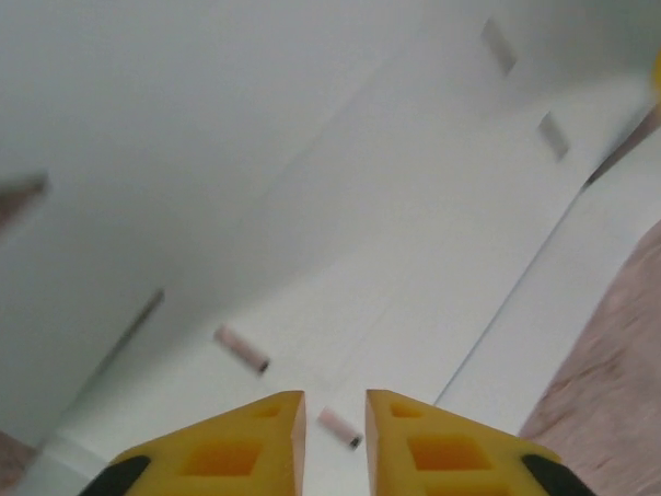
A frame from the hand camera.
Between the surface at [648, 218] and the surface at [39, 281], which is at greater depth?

the surface at [648, 218]

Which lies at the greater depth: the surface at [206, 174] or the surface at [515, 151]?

the surface at [515, 151]

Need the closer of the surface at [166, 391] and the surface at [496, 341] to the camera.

the surface at [166, 391]

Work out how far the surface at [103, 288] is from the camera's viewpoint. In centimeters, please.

11.2 cm

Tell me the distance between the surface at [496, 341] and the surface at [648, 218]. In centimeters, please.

11.3 cm

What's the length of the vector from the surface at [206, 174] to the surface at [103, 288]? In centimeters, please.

4.1 cm

